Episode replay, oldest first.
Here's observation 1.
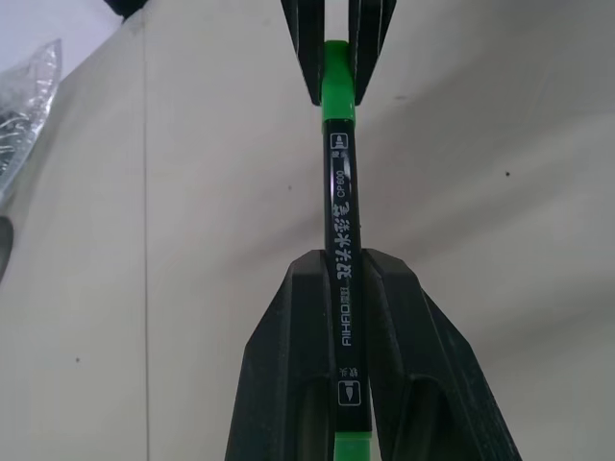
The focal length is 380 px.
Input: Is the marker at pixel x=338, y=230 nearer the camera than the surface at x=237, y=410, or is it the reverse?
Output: Looks like the surface at x=237, y=410.
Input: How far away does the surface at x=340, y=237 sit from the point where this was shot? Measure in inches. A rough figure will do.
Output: Somewhere near 4 inches.
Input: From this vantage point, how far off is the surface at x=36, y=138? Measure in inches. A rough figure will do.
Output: I'd say 19 inches.
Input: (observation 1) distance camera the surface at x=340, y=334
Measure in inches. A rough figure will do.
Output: Around 3 inches.
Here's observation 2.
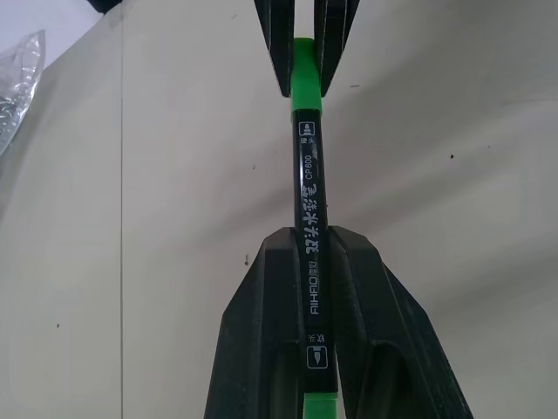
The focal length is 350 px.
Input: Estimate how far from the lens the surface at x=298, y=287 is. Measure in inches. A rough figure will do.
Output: It's roughly 3 inches from the lens.
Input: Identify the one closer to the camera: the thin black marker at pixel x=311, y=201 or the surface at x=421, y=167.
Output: The thin black marker at pixel x=311, y=201 is closer.
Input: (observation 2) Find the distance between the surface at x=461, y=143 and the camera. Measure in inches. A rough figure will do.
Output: Looks like 6 inches.
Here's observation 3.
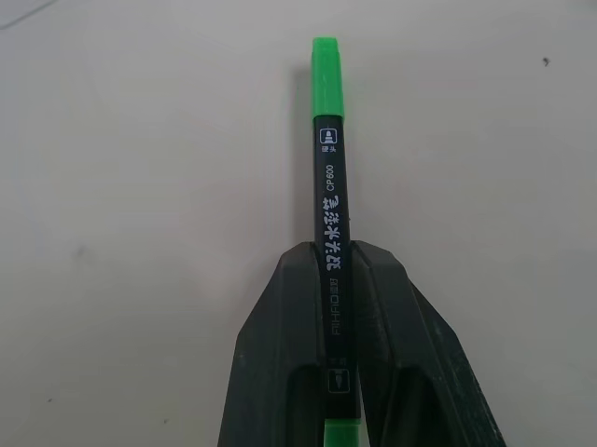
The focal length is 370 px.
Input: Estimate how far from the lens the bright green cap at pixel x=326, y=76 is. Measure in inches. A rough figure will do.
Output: Roughly 4 inches from the viewpoint.
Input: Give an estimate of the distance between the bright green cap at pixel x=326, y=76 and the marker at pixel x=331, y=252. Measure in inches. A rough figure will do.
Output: Approximately 2 inches.
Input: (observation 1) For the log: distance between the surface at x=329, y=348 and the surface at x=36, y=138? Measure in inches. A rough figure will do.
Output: Around 22 inches, point to point.
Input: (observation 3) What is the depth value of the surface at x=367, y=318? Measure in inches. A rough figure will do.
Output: The camera is 3 inches from the surface at x=367, y=318.
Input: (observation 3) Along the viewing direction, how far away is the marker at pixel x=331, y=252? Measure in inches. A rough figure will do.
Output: Approximately 4 inches.
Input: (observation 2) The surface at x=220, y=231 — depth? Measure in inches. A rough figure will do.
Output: It's roughly 9 inches from the lens.
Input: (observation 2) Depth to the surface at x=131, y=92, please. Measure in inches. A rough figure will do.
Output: Looks like 14 inches.
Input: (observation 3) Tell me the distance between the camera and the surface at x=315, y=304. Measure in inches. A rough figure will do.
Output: 3 inches, roughly.
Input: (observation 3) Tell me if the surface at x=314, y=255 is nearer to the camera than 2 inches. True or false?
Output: false
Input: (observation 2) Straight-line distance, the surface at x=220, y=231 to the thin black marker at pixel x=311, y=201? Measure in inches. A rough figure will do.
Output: It's about 5 inches.
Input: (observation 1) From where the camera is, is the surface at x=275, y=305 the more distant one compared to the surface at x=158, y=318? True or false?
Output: false
